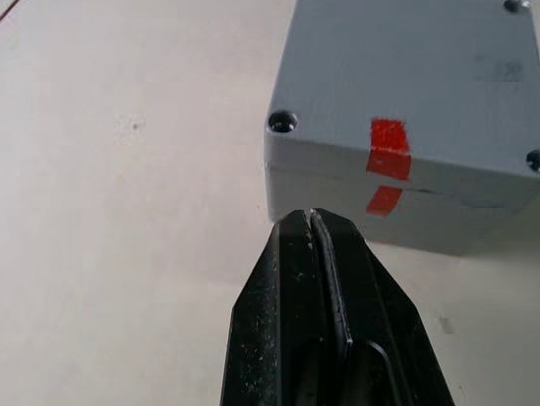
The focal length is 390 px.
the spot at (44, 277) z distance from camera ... 5.4 in
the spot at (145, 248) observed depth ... 5.7 in
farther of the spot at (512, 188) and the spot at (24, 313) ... The spot at (24, 313)
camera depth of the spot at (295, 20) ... 4.8 in
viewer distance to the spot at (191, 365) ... 4.9 in
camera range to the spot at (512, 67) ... 4.4 in
